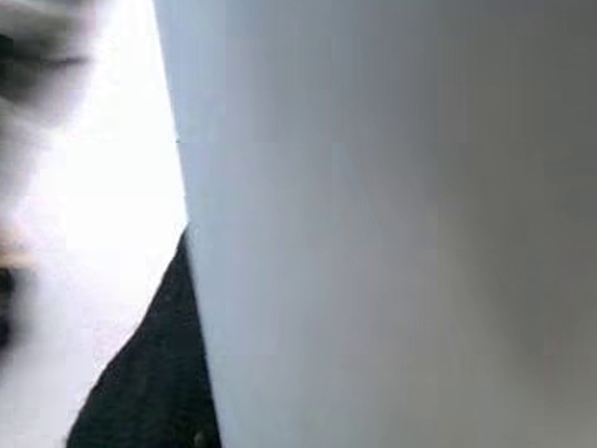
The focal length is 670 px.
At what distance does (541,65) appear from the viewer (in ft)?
0.15

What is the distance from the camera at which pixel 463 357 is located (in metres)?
0.06

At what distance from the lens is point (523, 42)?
0.147 ft

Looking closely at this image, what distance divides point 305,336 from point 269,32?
2.7 centimetres

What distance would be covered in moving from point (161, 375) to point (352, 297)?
24 millimetres

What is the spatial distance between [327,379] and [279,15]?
0.03 metres

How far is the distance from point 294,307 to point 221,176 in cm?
1.3

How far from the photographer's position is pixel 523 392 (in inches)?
2.35

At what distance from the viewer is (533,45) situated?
1.76 inches

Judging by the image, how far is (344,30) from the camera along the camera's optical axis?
0.05 metres

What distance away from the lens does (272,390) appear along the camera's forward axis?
6.7 centimetres

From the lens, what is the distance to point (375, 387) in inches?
2.42

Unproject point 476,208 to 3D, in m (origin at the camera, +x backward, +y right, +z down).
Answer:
(-0.051, 0.014, -0.001)

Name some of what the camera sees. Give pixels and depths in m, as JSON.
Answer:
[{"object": "leg", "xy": [465, 191], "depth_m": 0.050}]

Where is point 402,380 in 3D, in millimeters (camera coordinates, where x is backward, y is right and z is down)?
(-60, 10, 14)
